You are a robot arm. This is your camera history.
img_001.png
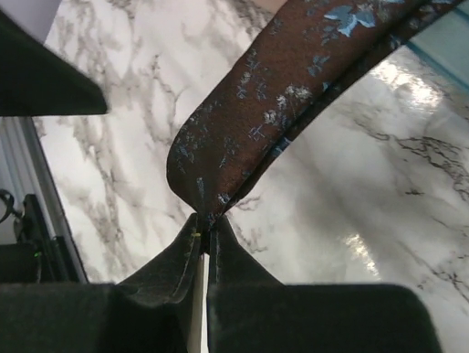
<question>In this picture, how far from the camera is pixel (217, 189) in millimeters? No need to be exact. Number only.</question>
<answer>113</answer>
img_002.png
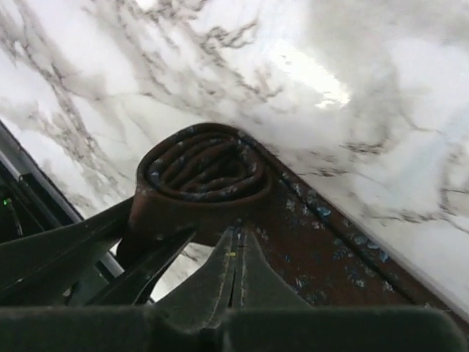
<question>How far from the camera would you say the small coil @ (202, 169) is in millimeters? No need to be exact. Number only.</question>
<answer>167</answer>
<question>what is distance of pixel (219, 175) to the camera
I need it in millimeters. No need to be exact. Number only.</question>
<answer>174</answer>
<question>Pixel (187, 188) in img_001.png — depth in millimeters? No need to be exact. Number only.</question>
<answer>125</answer>
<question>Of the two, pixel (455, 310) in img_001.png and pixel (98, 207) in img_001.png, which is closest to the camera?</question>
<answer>pixel (455, 310) in img_001.png</answer>
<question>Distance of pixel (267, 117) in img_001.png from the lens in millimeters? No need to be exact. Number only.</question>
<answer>105</answer>
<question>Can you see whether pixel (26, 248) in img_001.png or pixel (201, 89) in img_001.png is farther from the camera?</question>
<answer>pixel (26, 248) in img_001.png</answer>
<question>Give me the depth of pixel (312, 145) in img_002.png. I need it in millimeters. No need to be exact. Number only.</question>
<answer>177</answer>
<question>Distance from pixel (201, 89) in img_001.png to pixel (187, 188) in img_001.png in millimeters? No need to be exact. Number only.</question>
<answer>167</answer>
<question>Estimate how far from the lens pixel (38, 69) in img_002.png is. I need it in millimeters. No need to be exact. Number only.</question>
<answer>308</answer>
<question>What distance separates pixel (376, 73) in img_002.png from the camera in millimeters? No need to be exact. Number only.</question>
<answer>150</answer>
